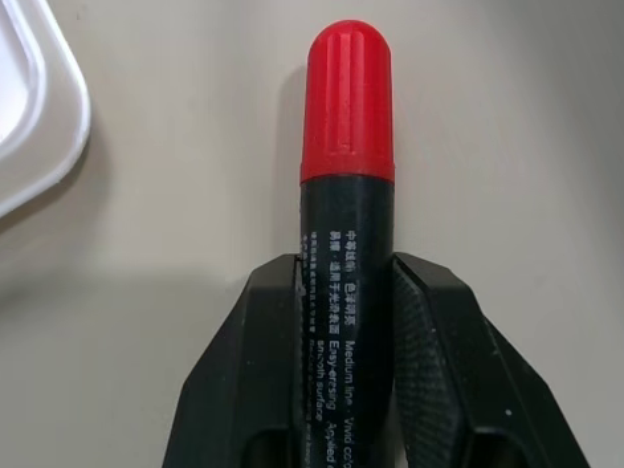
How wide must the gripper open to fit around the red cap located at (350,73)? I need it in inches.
0.6 inches.
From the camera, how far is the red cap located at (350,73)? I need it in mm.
98 millimeters.
